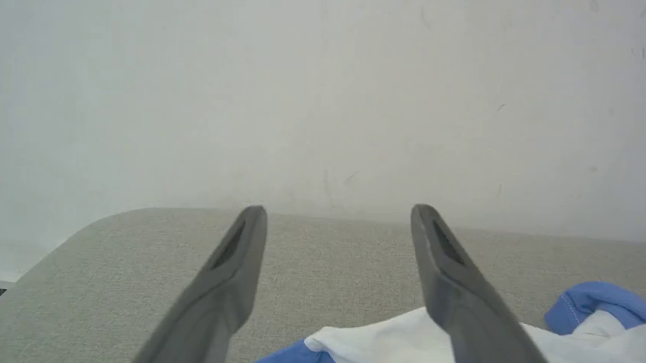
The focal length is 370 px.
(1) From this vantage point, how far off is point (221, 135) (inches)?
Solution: 22.8 in
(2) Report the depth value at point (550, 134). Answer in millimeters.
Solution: 499 mm
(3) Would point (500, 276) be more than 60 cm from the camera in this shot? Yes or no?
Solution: no
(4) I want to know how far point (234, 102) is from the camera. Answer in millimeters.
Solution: 548 mm
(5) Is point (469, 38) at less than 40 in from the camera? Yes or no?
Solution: yes
